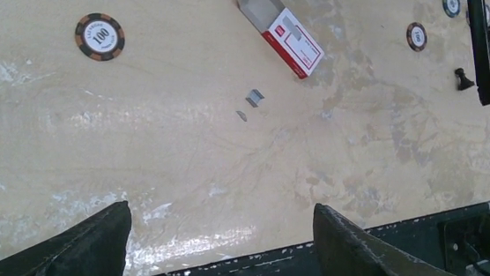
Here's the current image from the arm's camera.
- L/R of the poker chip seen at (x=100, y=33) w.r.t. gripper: left
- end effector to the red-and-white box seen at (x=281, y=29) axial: 11 inches
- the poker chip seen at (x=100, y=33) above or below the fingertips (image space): above
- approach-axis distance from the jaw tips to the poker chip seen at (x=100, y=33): 8 inches
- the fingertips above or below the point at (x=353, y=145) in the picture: below
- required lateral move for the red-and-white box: right
